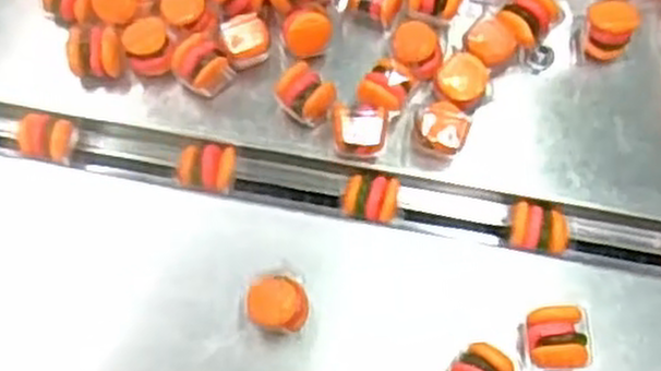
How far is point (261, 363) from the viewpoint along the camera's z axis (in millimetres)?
488

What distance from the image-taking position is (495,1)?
55.3cm

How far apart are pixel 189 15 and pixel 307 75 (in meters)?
0.085

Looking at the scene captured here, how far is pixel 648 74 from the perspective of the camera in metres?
0.576

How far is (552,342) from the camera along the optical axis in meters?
0.474

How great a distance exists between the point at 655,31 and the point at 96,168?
1.218 feet

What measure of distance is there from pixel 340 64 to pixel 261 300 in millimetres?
172

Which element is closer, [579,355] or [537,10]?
[579,355]

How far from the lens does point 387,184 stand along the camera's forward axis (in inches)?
20.41

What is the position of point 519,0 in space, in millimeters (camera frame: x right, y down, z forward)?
(117, -115, 544)

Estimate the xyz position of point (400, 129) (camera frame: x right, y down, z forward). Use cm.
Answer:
(4.3, -3.5, 53.7)

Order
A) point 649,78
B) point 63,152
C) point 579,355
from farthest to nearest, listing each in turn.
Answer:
point 649,78 > point 63,152 > point 579,355

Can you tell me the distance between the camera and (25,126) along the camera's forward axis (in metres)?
0.513

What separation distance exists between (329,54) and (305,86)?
0.058 m

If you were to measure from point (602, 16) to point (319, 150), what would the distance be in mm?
188

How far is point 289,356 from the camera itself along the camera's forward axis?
19.38 inches

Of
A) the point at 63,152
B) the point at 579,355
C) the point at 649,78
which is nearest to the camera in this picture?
the point at 579,355

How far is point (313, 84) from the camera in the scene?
1.694 feet

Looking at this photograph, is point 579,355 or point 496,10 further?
point 496,10

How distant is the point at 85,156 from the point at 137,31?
0.290 ft

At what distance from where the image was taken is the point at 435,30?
0.535 metres

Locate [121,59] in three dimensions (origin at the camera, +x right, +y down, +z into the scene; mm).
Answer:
(-127, -77, 521)
